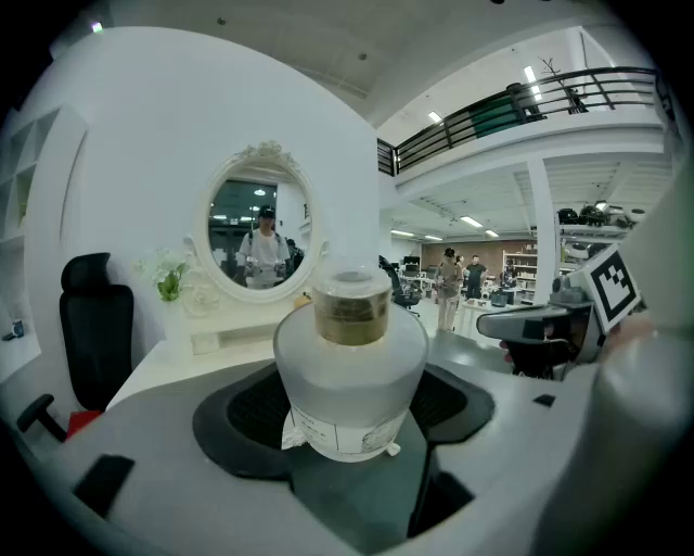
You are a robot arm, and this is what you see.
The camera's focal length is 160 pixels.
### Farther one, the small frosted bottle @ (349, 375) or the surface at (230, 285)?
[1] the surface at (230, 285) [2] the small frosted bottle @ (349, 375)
1

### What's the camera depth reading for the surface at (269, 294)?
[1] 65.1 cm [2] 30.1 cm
1

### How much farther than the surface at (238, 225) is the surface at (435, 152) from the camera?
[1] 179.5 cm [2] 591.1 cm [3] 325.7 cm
1

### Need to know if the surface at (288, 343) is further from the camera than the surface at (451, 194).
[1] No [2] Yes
1

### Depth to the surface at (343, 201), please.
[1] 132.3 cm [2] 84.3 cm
2

